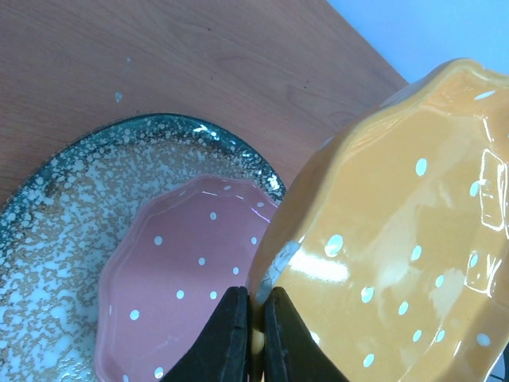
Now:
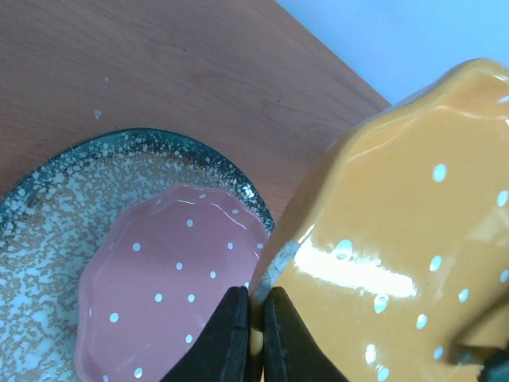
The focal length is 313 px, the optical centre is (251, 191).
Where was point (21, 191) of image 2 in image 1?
[38, 179]
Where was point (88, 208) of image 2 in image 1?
[108, 199]
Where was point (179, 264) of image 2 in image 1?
[201, 260]
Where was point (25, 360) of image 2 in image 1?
[44, 357]
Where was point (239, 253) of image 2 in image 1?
hidden
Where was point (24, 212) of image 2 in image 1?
[42, 202]
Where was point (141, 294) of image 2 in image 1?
[162, 290]
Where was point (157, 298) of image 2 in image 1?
[179, 295]
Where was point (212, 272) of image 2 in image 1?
[235, 268]
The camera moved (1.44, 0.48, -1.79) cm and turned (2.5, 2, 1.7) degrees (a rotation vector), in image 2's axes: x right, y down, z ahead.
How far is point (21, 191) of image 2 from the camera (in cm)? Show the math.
Same point in image 1: (38, 179)
Lens distortion: small
Without the rotation = (38, 179) rotated by (-2.5, -2, -1.7) degrees = (22, 199)
Parallax in y = 199 − 191 = 8 px, too small to triangulate
Depth by eye ≈ 19.2 cm
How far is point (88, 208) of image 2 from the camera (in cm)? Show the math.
Same point in image 1: (108, 199)
Lens distortion: small
Without the rotation = (108, 199) rotated by (-2.5, -2, -1.7) degrees = (95, 217)
Parallax in y = 217 − 208 = 9 px, too small to triangulate
Depth by eye ≈ 22.9 cm
